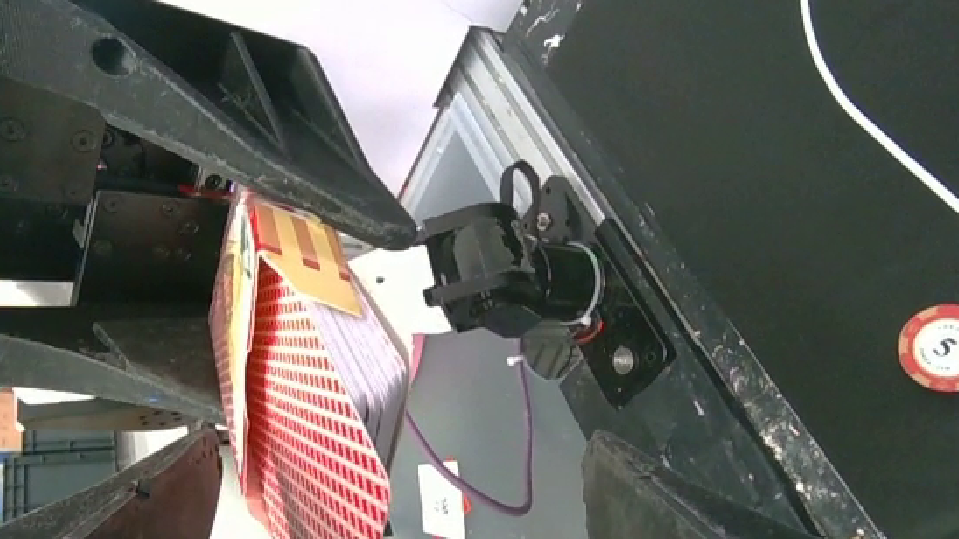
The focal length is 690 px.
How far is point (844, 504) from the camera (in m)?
0.38
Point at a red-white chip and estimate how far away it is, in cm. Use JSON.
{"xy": [931, 342], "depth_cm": 31.9}
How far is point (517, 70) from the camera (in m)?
0.64
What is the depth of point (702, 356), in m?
0.46
